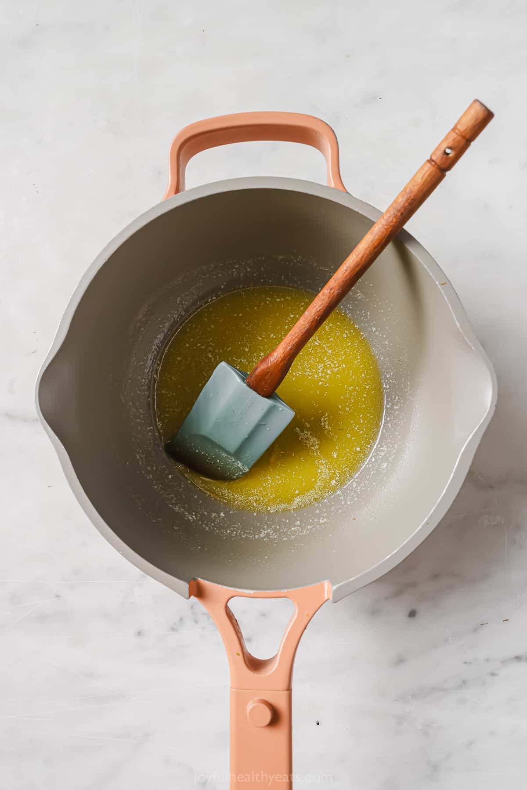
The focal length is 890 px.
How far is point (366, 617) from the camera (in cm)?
52.7
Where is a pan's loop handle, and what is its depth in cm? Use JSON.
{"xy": [251, 133], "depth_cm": 47.6}
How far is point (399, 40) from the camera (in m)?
0.549
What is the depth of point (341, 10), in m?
0.552
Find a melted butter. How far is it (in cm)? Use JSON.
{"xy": [306, 389], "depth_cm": 55.0}
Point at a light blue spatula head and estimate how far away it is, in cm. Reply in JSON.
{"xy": [229, 427], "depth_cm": 51.6}
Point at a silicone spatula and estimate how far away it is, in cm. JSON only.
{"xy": [254, 396], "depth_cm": 50.3}
